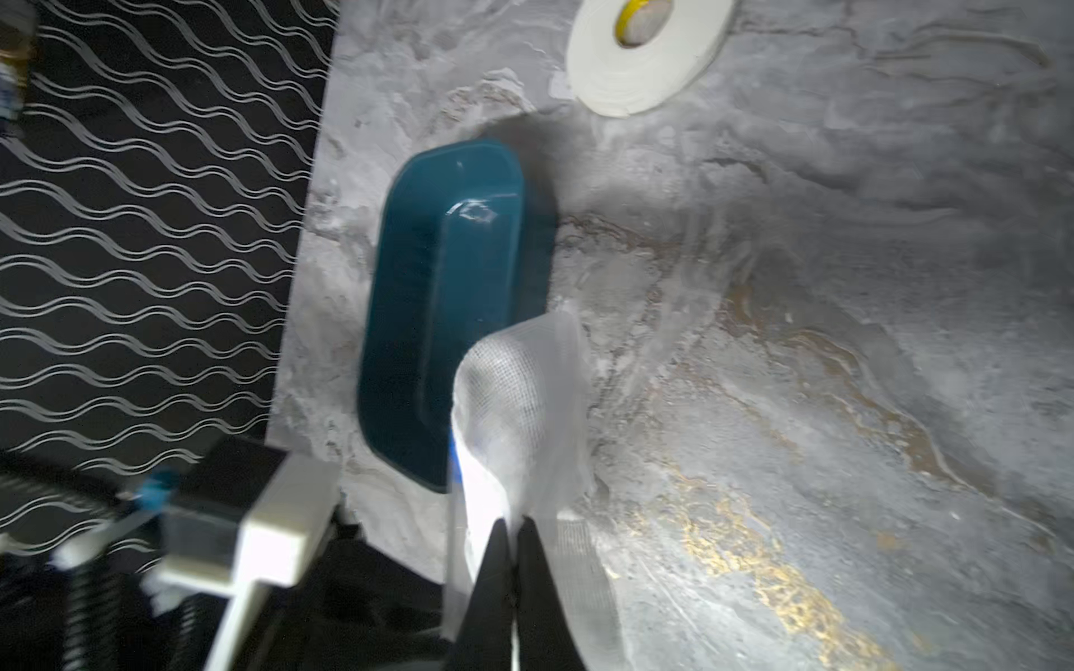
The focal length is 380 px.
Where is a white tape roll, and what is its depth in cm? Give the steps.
Pixel: (624, 80)
Endpoints: (566, 58), (712, 58)
Size in the image = 712 - 566 = 146 px
Physical size ≈ 11.1 cm
Depth = focal length · physical size / size in the image = 380 · 11.1 / 146 = 28.9 cm
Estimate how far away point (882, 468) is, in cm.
18.0
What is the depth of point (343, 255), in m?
0.513
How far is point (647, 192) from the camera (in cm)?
26.4
